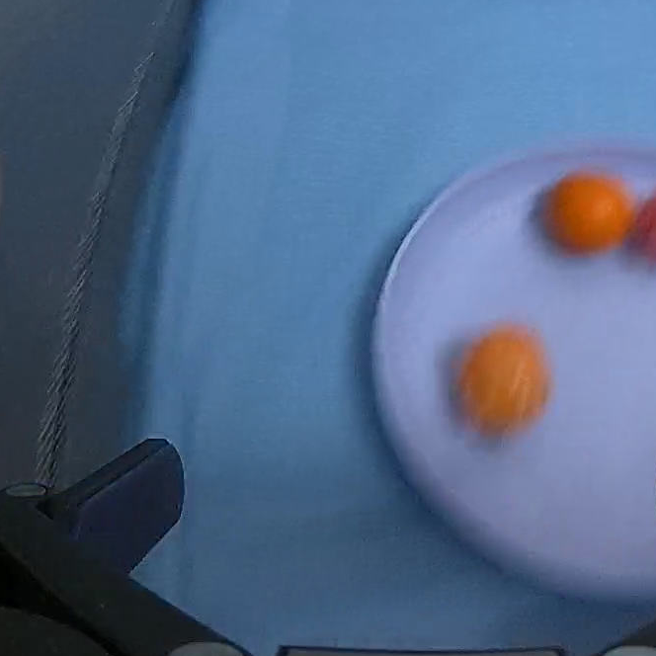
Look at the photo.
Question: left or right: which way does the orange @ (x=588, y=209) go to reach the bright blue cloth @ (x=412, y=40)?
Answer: left

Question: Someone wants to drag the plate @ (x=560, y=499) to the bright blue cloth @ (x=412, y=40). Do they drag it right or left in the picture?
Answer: left

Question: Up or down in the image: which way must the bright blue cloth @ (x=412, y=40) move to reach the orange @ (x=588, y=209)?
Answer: down

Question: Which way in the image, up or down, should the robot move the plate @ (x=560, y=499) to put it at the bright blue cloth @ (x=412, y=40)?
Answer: up

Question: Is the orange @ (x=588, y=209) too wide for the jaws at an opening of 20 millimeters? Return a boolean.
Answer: true

